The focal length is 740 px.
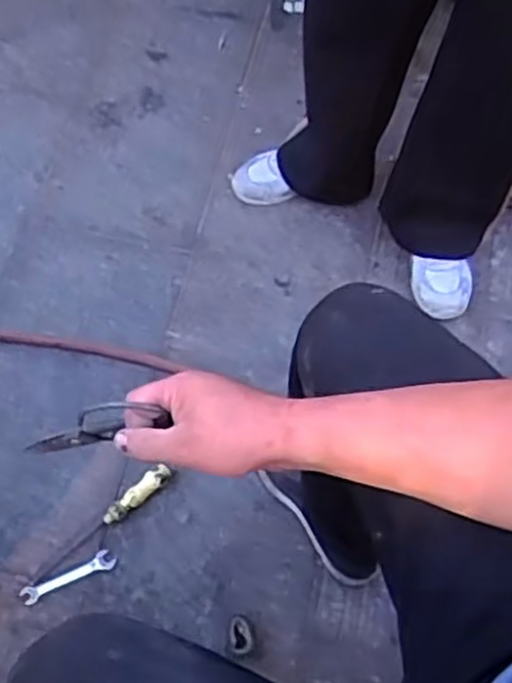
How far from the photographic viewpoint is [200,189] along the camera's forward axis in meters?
1.457

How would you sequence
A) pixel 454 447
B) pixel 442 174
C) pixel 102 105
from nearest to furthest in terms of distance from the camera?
1. pixel 454 447
2. pixel 442 174
3. pixel 102 105

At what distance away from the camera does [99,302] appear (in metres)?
1.250

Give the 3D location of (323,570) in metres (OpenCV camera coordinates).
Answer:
(0.096, 0.326, 1.041)

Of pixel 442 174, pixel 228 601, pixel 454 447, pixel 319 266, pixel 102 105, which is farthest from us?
pixel 102 105

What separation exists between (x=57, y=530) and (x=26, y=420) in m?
0.209

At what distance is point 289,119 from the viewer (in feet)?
5.171

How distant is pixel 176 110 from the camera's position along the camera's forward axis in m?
1.569

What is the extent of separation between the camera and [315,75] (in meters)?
1.284

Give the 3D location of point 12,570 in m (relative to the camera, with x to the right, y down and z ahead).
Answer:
(-0.349, 0.327, 1.008)

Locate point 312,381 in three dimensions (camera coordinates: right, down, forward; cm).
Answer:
(4.5, 3.4, 62.0)

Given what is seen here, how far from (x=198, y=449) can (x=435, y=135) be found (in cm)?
70.6

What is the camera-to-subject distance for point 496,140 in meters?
1.101

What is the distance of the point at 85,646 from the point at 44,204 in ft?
3.494

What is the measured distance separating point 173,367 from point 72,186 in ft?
1.548

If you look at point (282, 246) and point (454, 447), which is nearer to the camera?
point (454, 447)

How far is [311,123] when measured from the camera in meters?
1.356

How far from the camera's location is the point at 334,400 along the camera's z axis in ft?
1.769

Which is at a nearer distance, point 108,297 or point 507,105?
point 507,105

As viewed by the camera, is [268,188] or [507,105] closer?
[507,105]

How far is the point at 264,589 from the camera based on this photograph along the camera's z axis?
1.029 meters

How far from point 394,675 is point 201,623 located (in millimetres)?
269

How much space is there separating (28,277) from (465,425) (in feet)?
3.136
